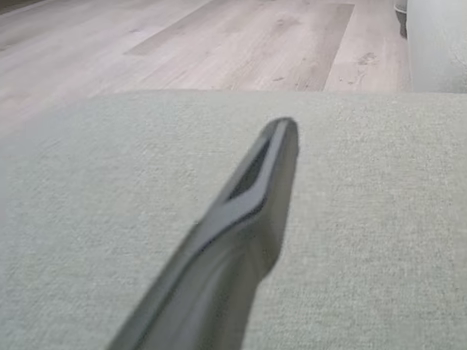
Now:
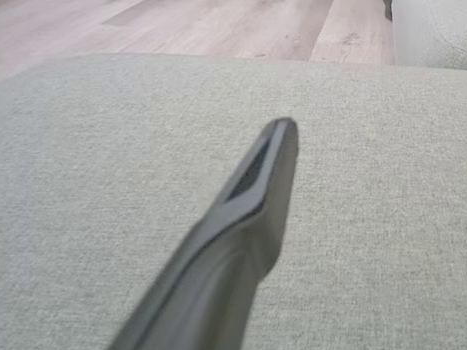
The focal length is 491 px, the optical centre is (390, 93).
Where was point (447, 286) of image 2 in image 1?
[463, 325]
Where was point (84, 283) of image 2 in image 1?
[111, 330]
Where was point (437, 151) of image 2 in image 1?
[451, 183]
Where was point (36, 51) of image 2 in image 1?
[62, 83]
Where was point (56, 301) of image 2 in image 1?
[85, 349]
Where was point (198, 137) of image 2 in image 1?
[217, 176]
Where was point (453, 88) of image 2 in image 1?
out of view
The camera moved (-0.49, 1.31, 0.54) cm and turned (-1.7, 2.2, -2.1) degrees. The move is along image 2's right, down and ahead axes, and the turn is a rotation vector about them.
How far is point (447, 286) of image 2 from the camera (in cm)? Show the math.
Same point in image 1: (463, 325)
Lens distortion: small
Without the rotation = (463, 325) rotated by (1.7, -2.2, 2.1) degrees = (435, 309)
Disparity in y = 309 − 286 = 23 px
Pixels from centre = 309 − 93 = 216 px
Depth = (focal length × move down − pixels from centre × move ahead) ÷ disparity = (491 × 1.31 − 216 × 0.54) ÷ 23 = (643.21 − 116.64) ÷ 23 = 526.57 ÷ 23 = 22.9 cm
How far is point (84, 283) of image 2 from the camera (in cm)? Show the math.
Same point in image 1: (111, 330)
Lens distortion: too large to triangulate
Depth by eye ≈ 21.3 cm
